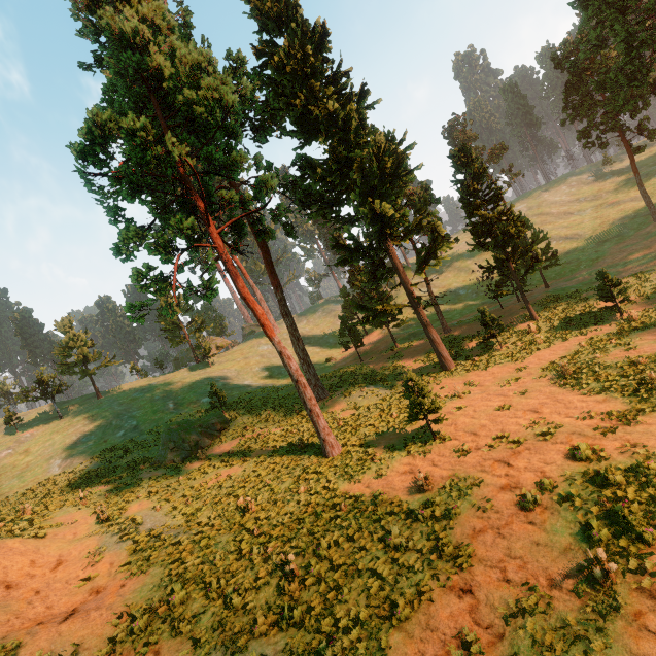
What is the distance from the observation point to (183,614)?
32.0 ft

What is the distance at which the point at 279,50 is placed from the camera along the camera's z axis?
78.6 ft

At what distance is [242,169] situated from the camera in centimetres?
1946

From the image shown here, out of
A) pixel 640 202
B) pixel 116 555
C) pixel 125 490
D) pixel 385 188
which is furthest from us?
pixel 640 202

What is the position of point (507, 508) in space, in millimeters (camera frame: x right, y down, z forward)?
(5716, 5752, 10498)

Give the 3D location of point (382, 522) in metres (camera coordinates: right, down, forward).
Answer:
(1.90, 6.78, 11.46)

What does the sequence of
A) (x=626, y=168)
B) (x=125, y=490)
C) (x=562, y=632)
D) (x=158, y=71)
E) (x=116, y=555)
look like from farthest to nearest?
(x=626, y=168) > (x=125, y=490) > (x=158, y=71) > (x=116, y=555) > (x=562, y=632)

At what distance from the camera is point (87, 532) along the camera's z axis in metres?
15.8

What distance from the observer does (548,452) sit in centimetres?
1221

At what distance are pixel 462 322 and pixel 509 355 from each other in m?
13.0

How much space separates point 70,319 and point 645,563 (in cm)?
6392

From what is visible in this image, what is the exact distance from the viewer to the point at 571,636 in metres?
6.53

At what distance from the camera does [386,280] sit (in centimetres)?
2744

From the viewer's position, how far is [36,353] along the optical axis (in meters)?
73.8

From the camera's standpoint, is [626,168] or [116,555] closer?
[116,555]

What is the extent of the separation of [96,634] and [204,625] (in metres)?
3.50

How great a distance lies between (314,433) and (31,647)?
14.5 m

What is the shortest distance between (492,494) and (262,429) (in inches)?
742

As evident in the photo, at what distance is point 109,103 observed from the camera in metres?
19.2

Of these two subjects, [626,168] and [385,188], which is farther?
[626,168]

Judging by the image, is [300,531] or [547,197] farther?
[547,197]

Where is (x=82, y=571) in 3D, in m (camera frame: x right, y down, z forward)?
(-9.83, 9.75, 13.22)

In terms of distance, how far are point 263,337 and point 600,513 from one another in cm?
6119
